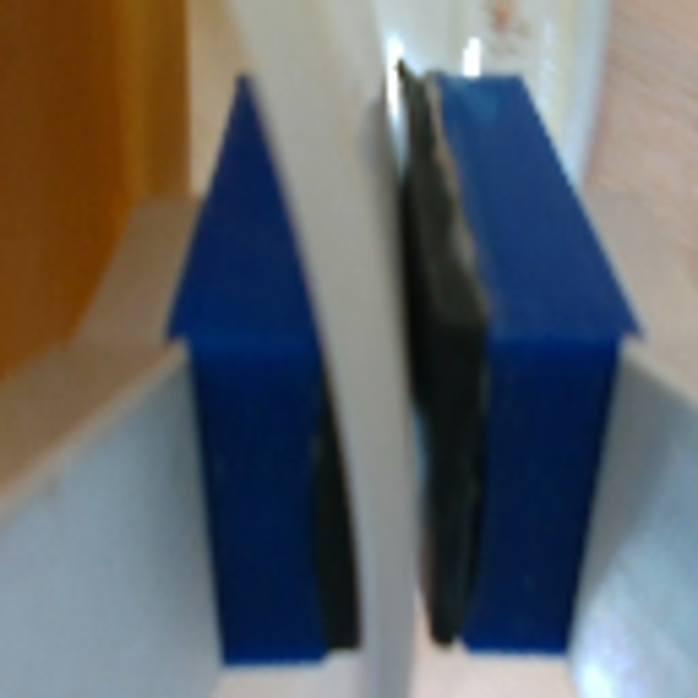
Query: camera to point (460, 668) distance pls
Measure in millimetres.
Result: 294mm
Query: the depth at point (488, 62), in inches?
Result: 7.9in
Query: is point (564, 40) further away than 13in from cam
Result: no
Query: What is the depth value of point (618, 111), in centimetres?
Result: 20.5cm
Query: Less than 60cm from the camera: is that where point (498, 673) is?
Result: yes
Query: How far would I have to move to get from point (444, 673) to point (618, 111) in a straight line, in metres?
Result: 0.188m
